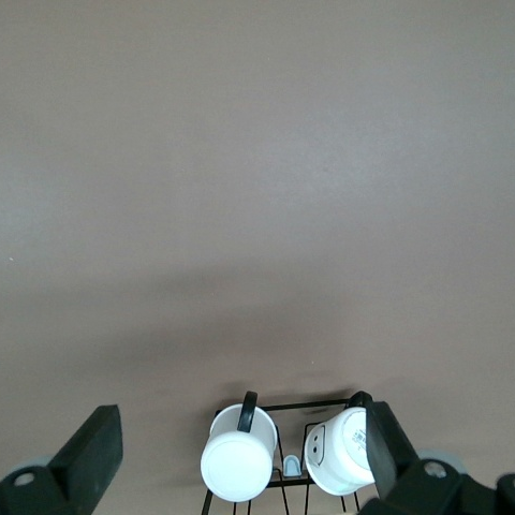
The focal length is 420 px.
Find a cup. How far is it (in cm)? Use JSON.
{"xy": [237, 461], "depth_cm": 49.4}
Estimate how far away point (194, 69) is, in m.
0.581
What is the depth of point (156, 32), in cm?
57.5
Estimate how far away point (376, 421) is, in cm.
13.4
